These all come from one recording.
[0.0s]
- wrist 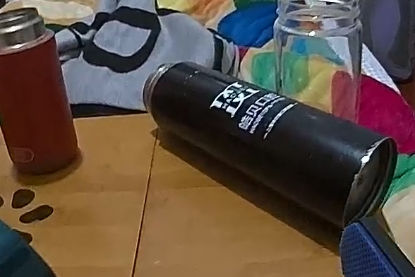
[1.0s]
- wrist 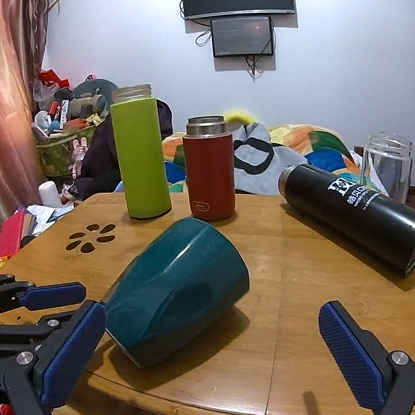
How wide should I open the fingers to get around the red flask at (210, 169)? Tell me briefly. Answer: Around 5.9 centimetres, I'd say.
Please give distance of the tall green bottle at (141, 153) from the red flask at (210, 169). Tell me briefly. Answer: Straight line: 9.3 centimetres.
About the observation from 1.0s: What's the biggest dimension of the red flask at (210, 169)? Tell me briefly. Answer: Around 12.9 centimetres, longest side.
